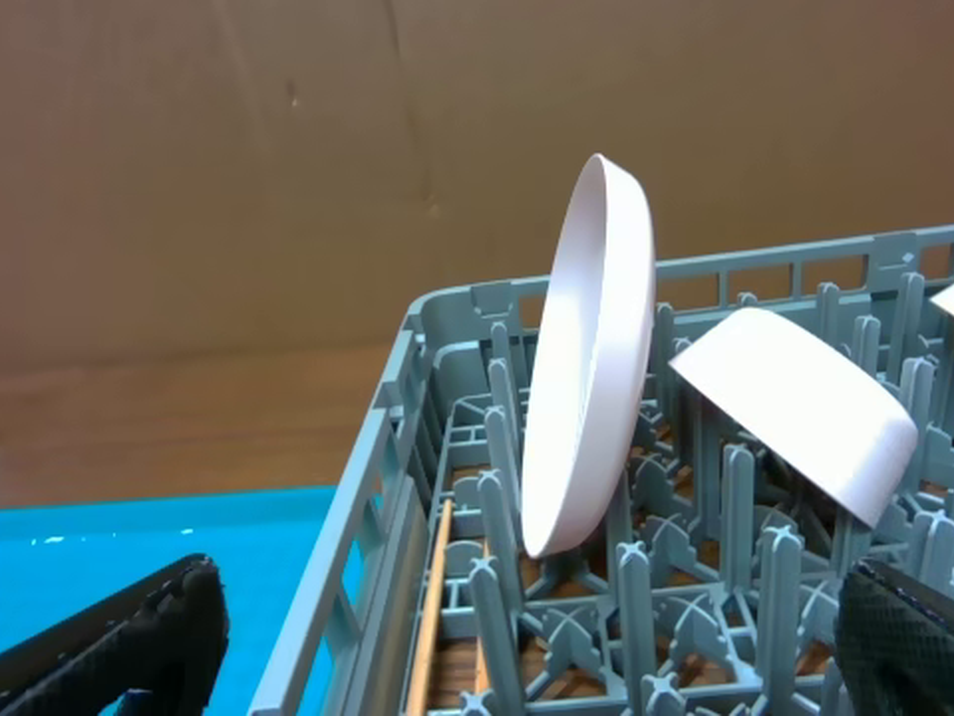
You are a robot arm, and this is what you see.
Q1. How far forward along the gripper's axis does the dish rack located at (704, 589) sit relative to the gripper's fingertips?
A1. Around 15.9 cm.

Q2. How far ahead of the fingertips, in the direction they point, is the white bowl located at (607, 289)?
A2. Around 13.8 cm.

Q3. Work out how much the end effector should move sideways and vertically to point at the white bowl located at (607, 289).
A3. 2.6 cm right / 0.0 cm up.

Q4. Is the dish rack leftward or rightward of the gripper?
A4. Right.

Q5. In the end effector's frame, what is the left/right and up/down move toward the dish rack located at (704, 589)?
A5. 8.2 cm right / 15.5 cm down.

